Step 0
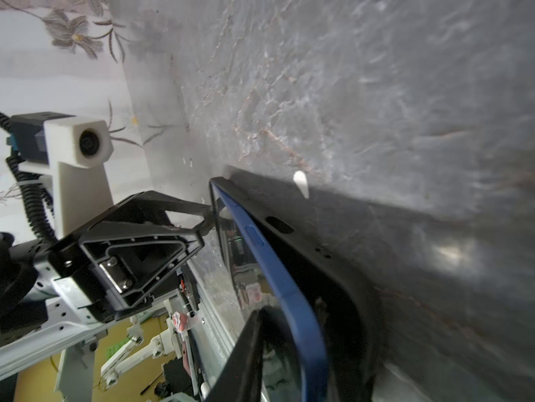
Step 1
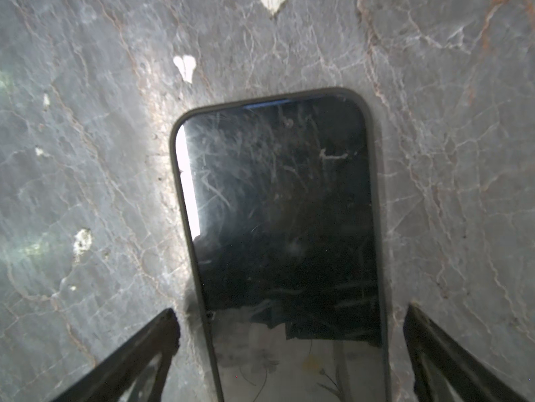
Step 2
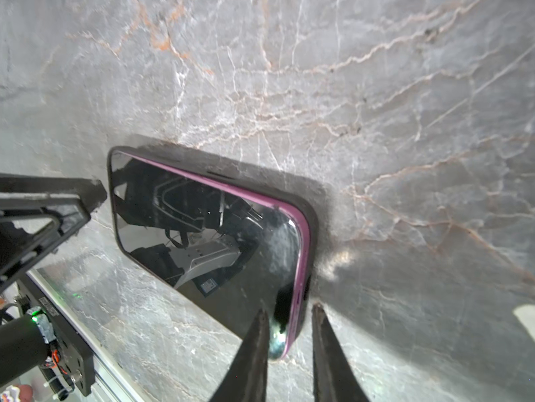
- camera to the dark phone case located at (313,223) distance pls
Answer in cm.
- 9.5 cm
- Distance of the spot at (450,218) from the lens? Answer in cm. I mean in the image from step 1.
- 8.9 cm
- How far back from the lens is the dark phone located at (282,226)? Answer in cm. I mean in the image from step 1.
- 8.7 cm
